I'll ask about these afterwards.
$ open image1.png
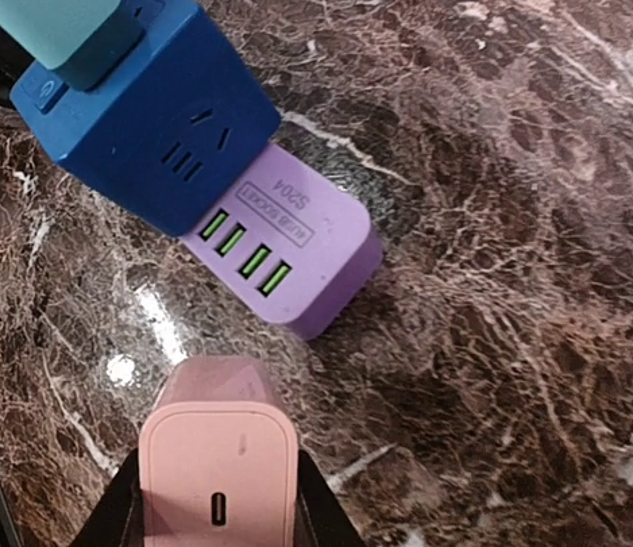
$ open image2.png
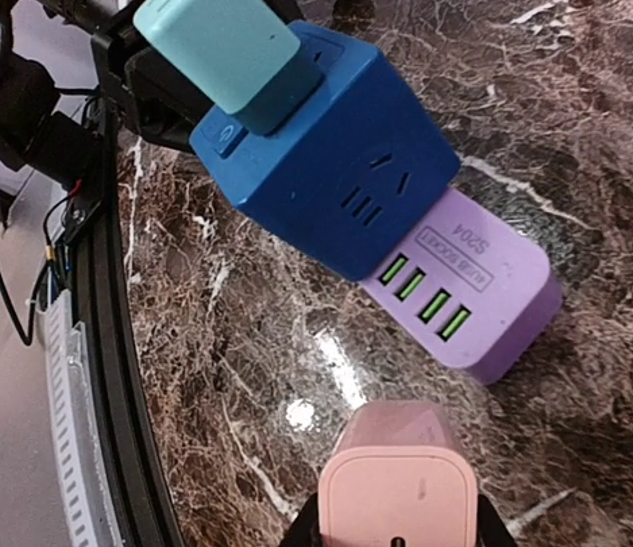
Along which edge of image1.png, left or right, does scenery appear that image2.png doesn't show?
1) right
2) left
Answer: 1
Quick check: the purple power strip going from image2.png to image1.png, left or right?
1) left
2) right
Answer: 1
